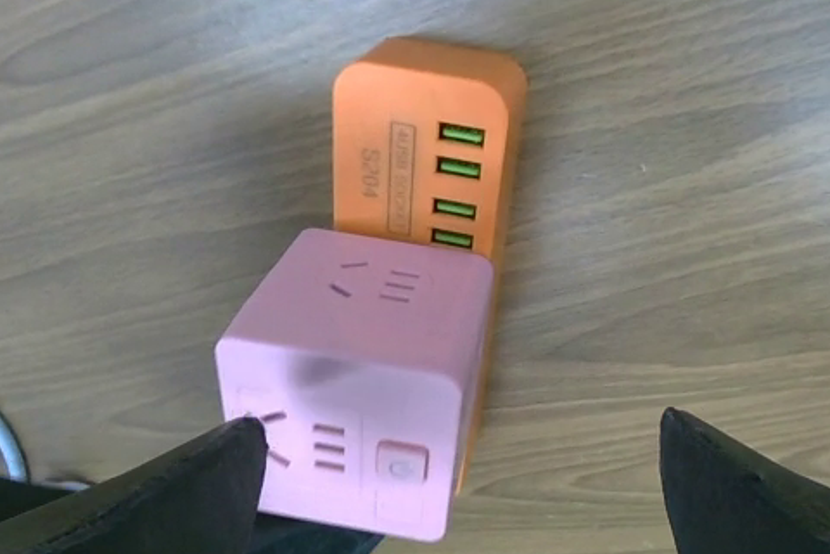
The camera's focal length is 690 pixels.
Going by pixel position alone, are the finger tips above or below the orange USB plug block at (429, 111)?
In the camera image, the finger tips are below the orange USB plug block at (429, 111).
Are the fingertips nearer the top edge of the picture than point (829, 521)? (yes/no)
Yes.
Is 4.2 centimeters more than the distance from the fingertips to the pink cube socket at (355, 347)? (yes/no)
yes
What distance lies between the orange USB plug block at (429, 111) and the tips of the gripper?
8.6 centimeters away.
